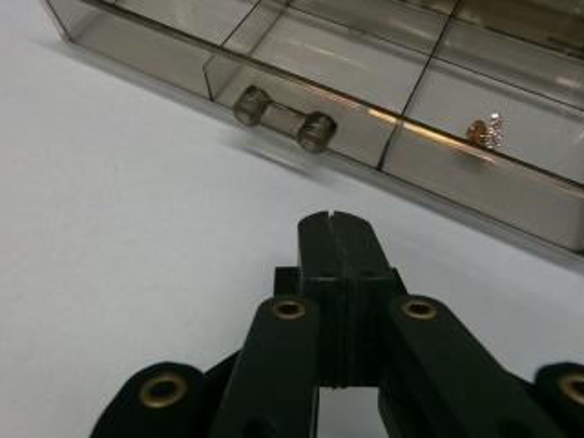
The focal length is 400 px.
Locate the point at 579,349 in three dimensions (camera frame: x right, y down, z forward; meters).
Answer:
(0.086, 0.039, 0.117)

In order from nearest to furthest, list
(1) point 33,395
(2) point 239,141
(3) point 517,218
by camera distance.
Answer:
(1) point 33,395
(3) point 517,218
(2) point 239,141

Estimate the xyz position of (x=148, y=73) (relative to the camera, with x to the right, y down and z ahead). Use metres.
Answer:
(-0.059, -0.060, 0.164)

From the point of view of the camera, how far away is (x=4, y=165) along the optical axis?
14.3 centimetres

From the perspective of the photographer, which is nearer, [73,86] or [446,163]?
[446,163]

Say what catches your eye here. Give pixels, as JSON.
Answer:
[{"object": "clear bar handle", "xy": [285, 119]}]

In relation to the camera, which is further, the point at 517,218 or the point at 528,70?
the point at 528,70

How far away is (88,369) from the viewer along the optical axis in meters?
0.112

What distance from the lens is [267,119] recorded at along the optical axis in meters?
0.138

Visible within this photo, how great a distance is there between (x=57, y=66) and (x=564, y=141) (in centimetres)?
20.9

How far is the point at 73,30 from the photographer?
16.4 centimetres

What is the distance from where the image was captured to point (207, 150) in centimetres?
14.8

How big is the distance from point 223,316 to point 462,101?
0.418ft

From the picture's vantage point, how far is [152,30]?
136 millimetres

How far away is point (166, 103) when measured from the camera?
0.520 feet

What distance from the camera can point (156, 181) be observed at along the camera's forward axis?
141 mm

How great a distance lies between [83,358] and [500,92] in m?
0.182

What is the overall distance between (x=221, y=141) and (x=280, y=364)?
0.108 metres
